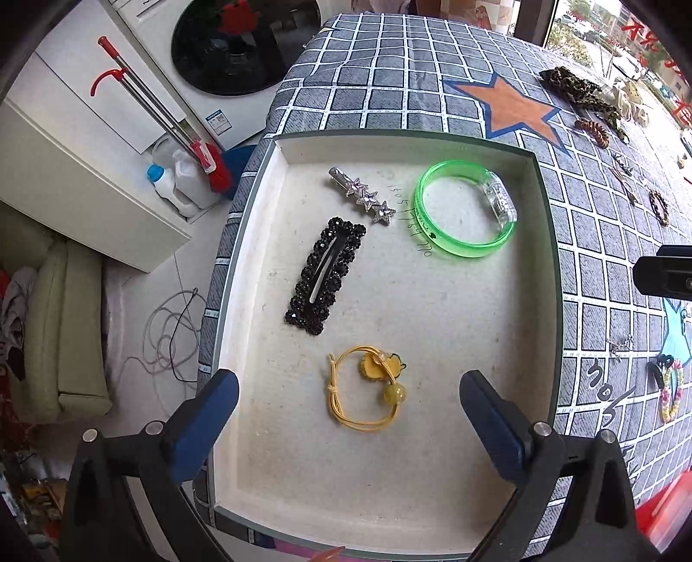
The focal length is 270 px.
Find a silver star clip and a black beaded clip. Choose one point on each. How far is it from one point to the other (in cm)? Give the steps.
Silver star clip: pixel (383, 213), depth: about 18.1 cm
Black beaded clip: pixel (337, 244), depth: about 17.9 cm
Difference across the image: about 4.0 cm
Depth difference = 18.1 - 17.9 = 0.2 cm
Total distance = sqrt(difference across the image^2 + depth difference^2) = sqrt(4.0^2 + 0.2^2) = 4.0 cm
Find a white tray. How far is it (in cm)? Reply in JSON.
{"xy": [416, 488], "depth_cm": 14.2}
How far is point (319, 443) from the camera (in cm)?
15.9
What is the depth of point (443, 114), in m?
0.208
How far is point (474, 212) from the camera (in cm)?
17.7
